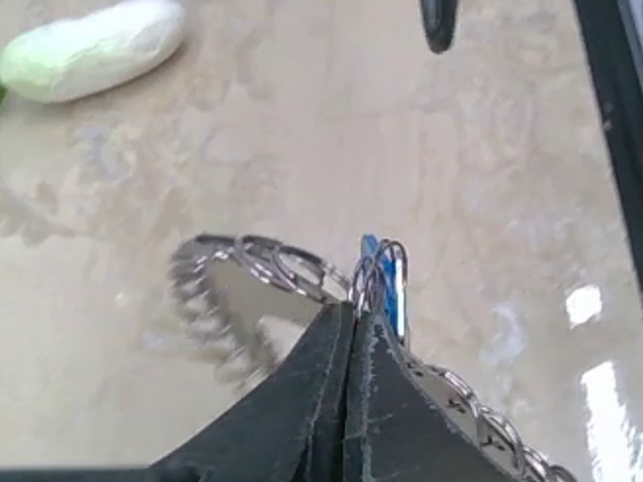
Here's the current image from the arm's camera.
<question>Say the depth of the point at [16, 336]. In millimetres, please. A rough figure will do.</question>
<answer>478 millimetres</answer>
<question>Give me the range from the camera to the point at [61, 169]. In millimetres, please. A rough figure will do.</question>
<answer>532 millimetres</answer>
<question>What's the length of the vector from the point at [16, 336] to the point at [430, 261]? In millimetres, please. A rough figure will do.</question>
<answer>251 millimetres</answer>
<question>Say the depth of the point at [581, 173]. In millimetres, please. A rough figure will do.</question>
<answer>474 millimetres</answer>
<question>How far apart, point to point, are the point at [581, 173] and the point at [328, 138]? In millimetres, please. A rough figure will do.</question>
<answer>168 millimetres</answer>
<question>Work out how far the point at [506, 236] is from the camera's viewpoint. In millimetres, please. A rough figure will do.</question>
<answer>461 millimetres</answer>
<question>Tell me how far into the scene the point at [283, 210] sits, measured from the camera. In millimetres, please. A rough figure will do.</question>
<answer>492 millimetres</answer>
